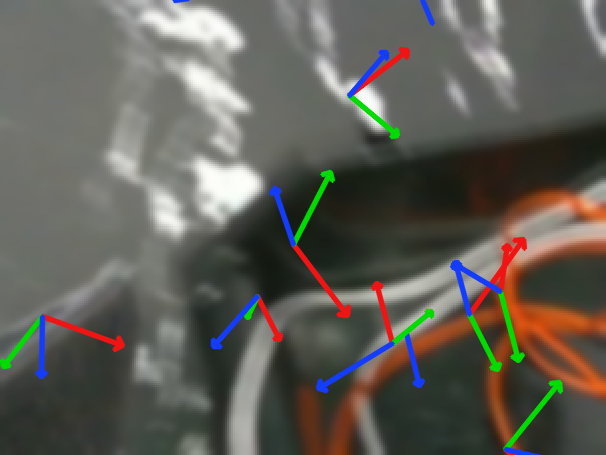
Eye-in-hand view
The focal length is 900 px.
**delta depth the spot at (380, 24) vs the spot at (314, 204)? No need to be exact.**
about 107 mm

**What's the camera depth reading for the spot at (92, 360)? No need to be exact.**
about 132 mm

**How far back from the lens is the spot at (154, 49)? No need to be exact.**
about 323 mm

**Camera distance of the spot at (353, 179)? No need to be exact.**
about 209 mm

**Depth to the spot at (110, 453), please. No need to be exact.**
about 142 mm

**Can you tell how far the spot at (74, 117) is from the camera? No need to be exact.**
about 310 mm

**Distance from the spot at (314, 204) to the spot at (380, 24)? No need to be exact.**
about 130 mm

